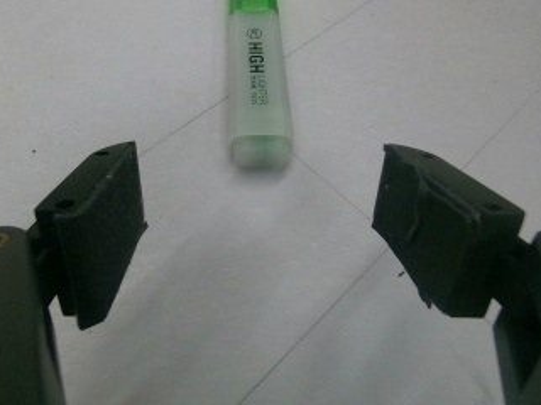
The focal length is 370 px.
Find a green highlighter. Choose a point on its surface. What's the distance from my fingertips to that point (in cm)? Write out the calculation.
Where the fingertips would meet: at (251, 186), depth ≈ 10.8 cm
Green highlighter: at (261, 86), depth ≈ 15.1 cm
Ahead = object depth - fingertip depth = 15.1 - 10.8 = 4.3 cm
Right of the fingertips ≈ 0.6 cm
Down from the fingertips ≈ -4.3 cm
Total distance = √(ahead² + right² + down²) = √(4.3² + 0.6² + (-4.3)²) = 6.1 cm
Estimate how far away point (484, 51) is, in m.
0.181
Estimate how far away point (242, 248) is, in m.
0.133
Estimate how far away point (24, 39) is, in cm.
18.1
